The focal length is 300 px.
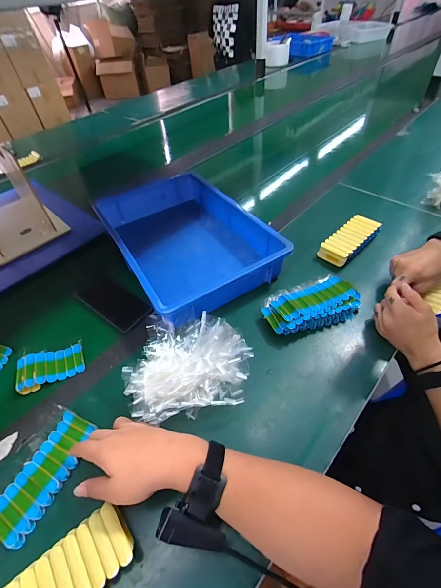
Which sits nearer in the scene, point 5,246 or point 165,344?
point 165,344

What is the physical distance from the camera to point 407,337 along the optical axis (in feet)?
1.588

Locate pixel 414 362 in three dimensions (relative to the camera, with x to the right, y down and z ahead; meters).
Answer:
(0.323, 0.113, 0.491)

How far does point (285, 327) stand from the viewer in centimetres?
51.3

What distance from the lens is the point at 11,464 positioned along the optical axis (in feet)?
1.393

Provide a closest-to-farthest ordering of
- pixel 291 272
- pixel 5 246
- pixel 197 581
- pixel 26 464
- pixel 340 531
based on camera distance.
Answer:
pixel 340 531 < pixel 197 581 < pixel 26 464 < pixel 291 272 < pixel 5 246

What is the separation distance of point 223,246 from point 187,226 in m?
0.141

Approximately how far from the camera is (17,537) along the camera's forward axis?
362mm

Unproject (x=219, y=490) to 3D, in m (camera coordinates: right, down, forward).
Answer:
(-0.001, 0.210, 0.316)

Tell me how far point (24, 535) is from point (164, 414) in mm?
214

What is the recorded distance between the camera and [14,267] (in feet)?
2.392

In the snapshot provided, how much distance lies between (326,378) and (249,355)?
13.4cm

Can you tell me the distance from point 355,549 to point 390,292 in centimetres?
37.6

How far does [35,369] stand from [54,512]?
0.221 metres

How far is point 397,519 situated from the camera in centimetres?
30.2

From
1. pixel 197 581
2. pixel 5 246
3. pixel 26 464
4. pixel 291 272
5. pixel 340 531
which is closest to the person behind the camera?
pixel 340 531

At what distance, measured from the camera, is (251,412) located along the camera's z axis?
0.452 metres

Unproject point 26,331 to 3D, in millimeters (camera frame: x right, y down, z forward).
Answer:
(-380, 73, 577)

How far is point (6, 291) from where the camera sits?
2.202 feet

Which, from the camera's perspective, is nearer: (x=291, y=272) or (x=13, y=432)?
(x=13, y=432)

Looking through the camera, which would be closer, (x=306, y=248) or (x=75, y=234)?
(x=306, y=248)

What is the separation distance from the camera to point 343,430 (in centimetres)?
42.7

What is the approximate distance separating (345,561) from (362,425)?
1.533 feet
